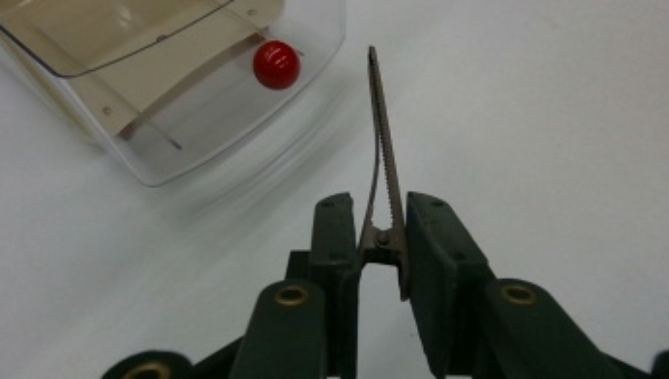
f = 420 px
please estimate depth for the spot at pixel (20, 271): 0.178 m
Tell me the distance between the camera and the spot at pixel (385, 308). 0.166 m
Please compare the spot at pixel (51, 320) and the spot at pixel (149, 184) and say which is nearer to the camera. The spot at pixel (51, 320)
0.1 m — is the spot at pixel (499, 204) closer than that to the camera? No
